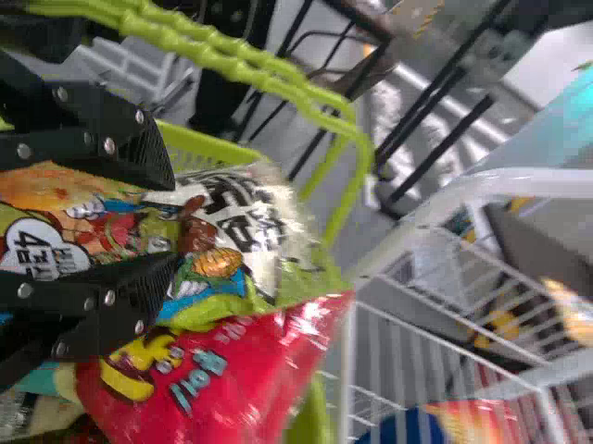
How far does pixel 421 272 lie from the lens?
6.344ft

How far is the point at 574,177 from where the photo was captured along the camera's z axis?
0.238 metres

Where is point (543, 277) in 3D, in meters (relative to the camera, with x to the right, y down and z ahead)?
(0.700, 0.166, 1.043)

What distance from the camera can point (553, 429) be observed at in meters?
0.358

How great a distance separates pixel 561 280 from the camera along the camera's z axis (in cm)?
108.7

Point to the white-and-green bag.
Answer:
(246, 217)

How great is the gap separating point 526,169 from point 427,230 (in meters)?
0.080

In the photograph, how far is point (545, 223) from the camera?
157.9 centimetres

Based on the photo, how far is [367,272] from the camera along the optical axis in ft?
1.073

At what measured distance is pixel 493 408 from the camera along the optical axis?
35.2cm

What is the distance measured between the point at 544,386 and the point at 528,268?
767 millimetres

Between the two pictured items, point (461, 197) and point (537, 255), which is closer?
point (461, 197)

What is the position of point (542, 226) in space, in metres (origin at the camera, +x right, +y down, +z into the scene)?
(1.059, 0.028, 1.586)

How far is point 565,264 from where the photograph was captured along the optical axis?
121.6 centimetres

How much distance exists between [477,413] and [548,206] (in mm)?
1524

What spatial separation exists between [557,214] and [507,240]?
0.643 meters
